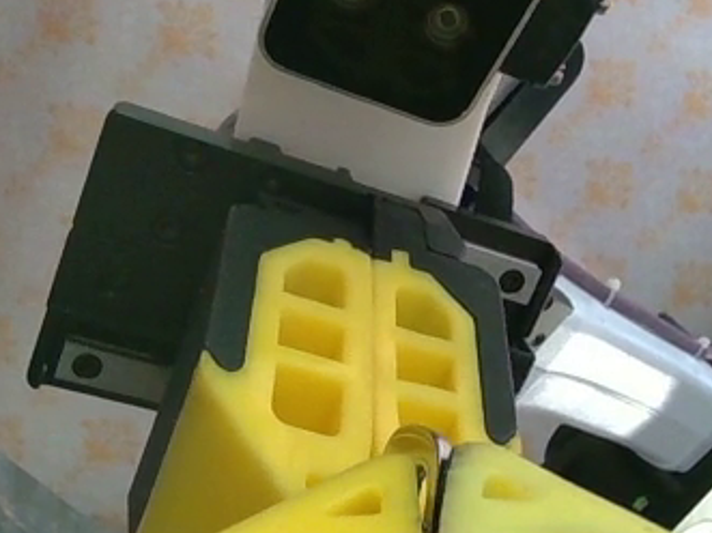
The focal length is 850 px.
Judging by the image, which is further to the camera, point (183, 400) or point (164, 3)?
point (164, 3)

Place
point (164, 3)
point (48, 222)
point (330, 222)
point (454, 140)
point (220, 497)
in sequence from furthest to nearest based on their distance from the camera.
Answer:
point (48, 222), point (164, 3), point (454, 140), point (330, 222), point (220, 497)

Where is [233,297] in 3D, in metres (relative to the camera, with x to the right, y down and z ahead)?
(-0.018, 0.004, 0.130)

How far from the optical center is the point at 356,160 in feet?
0.589

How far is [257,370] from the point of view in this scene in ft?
0.398

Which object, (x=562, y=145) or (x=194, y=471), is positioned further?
(x=562, y=145)

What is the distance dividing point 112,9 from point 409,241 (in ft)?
1.977

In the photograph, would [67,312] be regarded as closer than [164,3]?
Yes

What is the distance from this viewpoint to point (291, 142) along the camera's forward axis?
0.177 meters

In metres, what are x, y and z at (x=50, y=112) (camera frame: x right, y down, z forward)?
(-0.249, -0.127, 0.707)

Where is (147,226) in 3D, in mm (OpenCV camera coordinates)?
(-39, -8, 164)

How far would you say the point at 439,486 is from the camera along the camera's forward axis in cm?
8.3

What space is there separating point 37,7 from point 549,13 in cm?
62.1

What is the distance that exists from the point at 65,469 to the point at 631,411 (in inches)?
23.01

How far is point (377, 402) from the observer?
0.126 m

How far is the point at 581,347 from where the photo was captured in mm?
339

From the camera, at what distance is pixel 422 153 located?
7.07 inches

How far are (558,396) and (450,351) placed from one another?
8.77 inches

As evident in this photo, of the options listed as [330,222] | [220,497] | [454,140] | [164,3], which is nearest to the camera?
[220,497]

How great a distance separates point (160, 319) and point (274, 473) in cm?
7.2

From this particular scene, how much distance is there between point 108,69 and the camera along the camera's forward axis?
70.0 centimetres

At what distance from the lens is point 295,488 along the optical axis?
0.110m

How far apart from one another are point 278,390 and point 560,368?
0.772 ft
